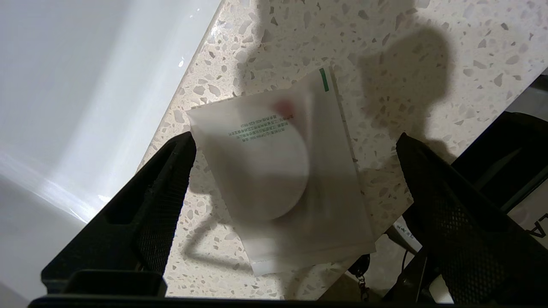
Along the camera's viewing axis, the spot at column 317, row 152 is 0.140m out.
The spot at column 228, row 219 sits 0.160m from the camera.
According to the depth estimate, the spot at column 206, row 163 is 0.149m from the camera.
